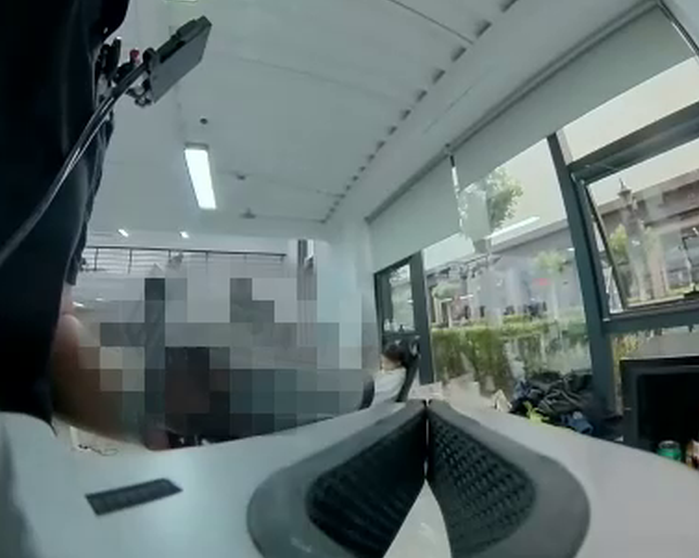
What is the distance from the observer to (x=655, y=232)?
0.788 metres

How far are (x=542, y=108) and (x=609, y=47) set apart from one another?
21.23 inches

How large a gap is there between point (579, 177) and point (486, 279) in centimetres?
99.1

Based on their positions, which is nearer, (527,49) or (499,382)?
(527,49)

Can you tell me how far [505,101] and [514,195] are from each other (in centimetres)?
67.6

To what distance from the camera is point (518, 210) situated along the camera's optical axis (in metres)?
1.607

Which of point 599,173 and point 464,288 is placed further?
point 464,288

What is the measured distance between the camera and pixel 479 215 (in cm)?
195.2

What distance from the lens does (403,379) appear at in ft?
6.736

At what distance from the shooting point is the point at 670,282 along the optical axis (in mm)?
728

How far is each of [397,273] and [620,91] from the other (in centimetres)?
262.5

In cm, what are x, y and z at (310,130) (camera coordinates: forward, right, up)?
(245.4, -41.0, 134.5)

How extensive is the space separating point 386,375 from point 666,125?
7.553 ft

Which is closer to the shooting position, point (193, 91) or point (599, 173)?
point (599, 173)

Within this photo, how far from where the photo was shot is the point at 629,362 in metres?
0.373

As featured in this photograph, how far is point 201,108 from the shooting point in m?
2.104

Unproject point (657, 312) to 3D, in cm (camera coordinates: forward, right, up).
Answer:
(75.3, 131.4, -18.1)

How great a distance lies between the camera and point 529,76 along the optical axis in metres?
1.261

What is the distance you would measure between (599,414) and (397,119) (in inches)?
102.10

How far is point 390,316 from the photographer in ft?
10.679

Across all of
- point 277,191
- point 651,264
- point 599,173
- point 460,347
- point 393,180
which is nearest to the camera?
point 651,264

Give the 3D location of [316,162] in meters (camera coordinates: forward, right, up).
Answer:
(2.969, -0.400, 1.250)

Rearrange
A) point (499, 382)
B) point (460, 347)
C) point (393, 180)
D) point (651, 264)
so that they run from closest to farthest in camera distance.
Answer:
point (651, 264) < point (499, 382) < point (460, 347) < point (393, 180)
